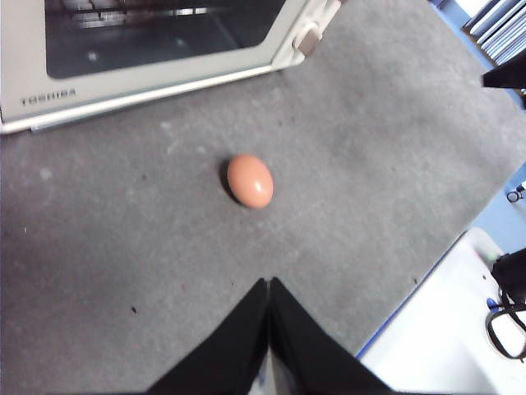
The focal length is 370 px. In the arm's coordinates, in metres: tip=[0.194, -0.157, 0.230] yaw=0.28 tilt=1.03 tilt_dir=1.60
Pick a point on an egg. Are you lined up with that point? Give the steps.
Egg: pixel (249, 177)
Where the gripper would land if lowered vertically: (163, 389)
Error right in the image: about 0.046 m
Error up in the image: about 0.184 m
Image right, in the arm's axes = (cos(yaw), sin(yaw)) = (cos(0.28), sin(0.28)) = (0.961, 0.276)
Image up, in the arm's axes = (-sin(yaw), cos(yaw)) = (-0.276, 0.961)
Move = error right * image right + error up * image up = 0.046 * (0.961, 0.276) + 0.184 * (-0.276, 0.961) = (-0.007, 0.190) m
Target = tip + move = (0.194, -0.157) + (-0.007, 0.190) = (0.187, 0.033) m
Length of the move = sqrt((-0.007)^2 + 0.190^2) = 0.190 m
Lined up (within 0.02 m)? 0.190 >= 0.02, so no
